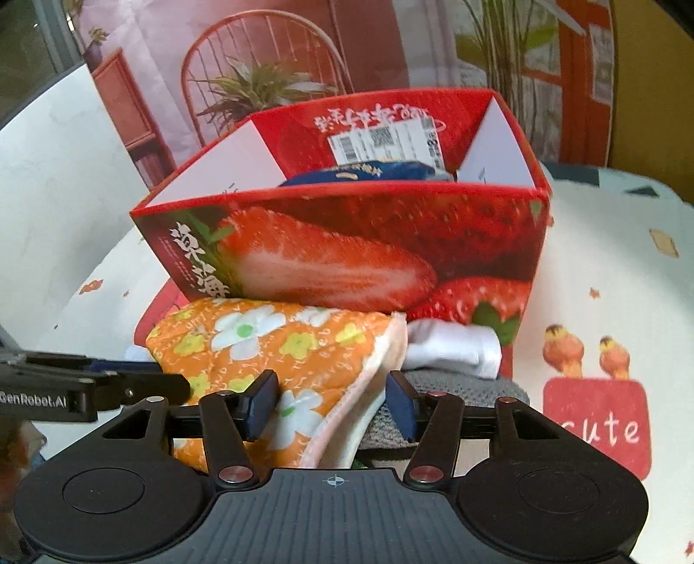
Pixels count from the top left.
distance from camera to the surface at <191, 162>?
approx. 29.6 cm
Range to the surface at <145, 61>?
approx. 54.2 cm
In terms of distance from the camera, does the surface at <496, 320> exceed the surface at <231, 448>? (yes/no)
yes
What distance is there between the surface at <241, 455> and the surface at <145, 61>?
approx. 92.5 cm
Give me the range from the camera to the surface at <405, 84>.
approx. 49.0 cm
